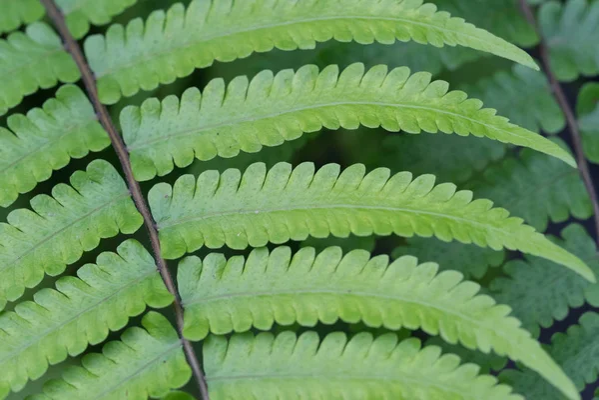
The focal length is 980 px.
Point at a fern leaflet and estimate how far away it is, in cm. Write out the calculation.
Pixel: (304, 112)
Edge pixels: (121, 124), (560, 148)
Apparent size = sqrt((560 - 121)^2 + (148 - 124)^2) = 440 px
Real size: about 9.8 cm
Distance from the camera = focal length * real size / apparent size = 980 * 9.8 / 440 = 21.8 cm
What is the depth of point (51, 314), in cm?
20.7
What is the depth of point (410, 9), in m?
0.219
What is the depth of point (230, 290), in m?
0.211
